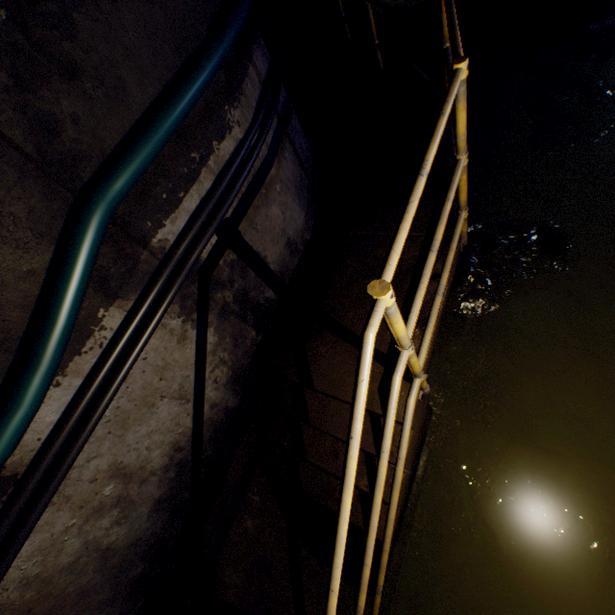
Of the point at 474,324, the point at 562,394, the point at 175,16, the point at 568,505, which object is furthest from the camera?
the point at 474,324

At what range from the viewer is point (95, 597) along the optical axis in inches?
75.0

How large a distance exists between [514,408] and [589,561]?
1000 millimetres

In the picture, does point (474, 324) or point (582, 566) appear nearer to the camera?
point (582, 566)

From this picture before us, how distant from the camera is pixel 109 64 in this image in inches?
55.6

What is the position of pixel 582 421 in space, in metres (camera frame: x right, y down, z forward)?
(2.12, 0.88, 2.36)

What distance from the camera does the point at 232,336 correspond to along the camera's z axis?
2467mm

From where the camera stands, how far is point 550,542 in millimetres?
2139

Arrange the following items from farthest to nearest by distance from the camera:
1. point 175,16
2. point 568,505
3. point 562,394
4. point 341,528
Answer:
point 562,394
point 568,505
point 175,16
point 341,528

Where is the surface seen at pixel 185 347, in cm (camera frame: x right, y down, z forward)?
(-84, 27, 212)

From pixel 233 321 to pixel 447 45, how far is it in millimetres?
2728

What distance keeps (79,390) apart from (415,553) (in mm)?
2648

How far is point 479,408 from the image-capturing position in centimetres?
268

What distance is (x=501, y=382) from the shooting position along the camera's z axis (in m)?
2.70

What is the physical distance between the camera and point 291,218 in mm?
2820

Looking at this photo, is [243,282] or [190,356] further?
[243,282]

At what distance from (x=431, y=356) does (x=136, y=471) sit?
2.51 metres

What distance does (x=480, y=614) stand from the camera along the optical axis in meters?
2.12

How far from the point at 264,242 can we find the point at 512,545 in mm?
2928

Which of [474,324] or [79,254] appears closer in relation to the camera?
[79,254]

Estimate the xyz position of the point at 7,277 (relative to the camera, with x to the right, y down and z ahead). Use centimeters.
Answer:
(-125, -13, 128)

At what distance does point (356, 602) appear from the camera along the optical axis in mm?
1627

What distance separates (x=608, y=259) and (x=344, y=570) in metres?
3.50
